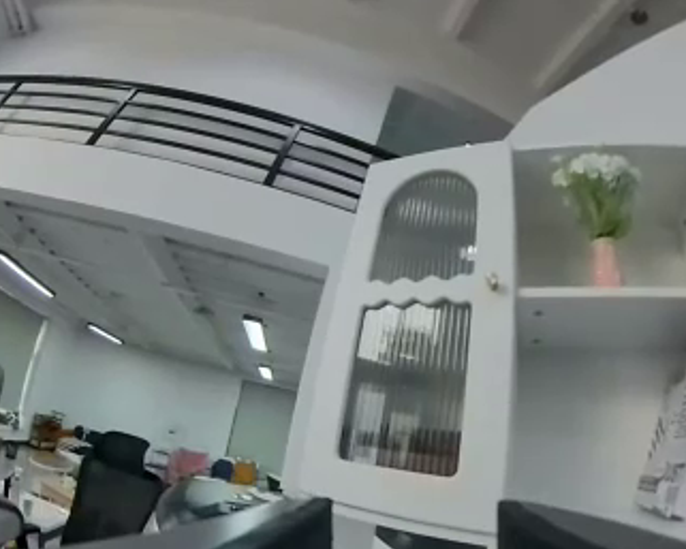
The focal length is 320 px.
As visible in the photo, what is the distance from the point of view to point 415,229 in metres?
0.556

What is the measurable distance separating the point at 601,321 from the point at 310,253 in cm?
179.5

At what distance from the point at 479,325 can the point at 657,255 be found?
20.77 inches

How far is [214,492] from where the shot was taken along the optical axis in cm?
100.1

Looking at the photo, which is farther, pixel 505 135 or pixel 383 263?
pixel 505 135

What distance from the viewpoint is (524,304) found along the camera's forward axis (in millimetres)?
419

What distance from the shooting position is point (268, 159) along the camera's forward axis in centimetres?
258.4

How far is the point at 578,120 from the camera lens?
145.2 centimetres

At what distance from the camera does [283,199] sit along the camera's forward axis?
219.2cm

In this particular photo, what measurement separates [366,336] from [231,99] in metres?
3.045

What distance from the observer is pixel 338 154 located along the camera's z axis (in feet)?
8.693

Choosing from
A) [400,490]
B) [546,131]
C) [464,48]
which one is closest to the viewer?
[400,490]

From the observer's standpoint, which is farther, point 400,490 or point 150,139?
point 150,139

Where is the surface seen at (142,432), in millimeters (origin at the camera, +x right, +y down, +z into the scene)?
(-4026, 2821, 5523)

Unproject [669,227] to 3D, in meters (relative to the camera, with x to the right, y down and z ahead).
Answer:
(0.717, -0.148, 0.511)

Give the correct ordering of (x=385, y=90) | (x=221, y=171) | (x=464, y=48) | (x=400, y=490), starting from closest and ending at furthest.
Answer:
1. (x=400, y=490)
2. (x=221, y=171)
3. (x=385, y=90)
4. (x=464, y=48)

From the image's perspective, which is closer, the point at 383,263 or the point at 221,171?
the point at 383,263

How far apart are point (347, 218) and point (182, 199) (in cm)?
106.0

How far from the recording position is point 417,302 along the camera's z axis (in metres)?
0.476

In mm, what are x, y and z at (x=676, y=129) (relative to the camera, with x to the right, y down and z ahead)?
(1165, -623, 792)

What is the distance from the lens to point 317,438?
1.449 ft

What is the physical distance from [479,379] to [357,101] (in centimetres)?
344.7

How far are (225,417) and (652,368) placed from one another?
6835mm
